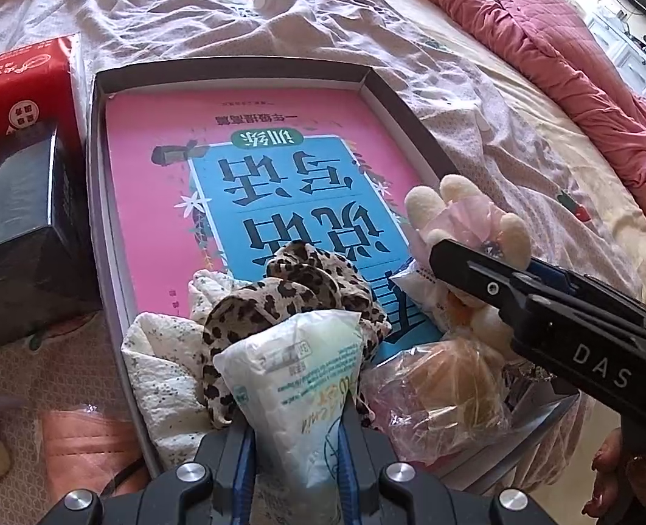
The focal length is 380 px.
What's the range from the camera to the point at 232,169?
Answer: 21.8 centimeters.
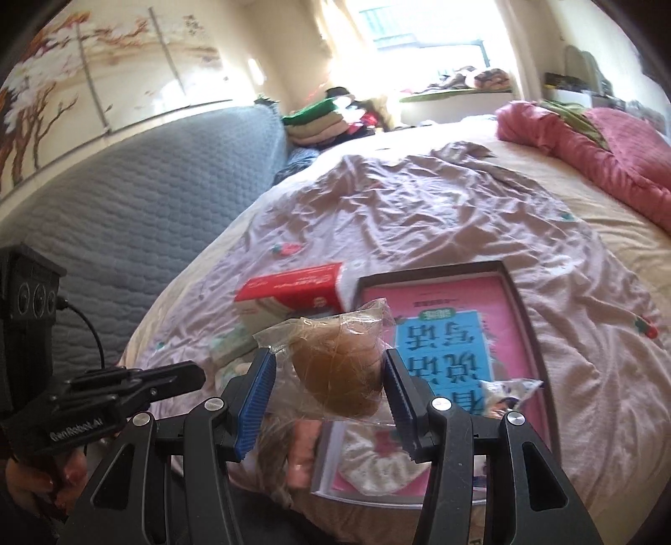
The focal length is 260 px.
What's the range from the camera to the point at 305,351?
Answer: 10.5 centimeters.
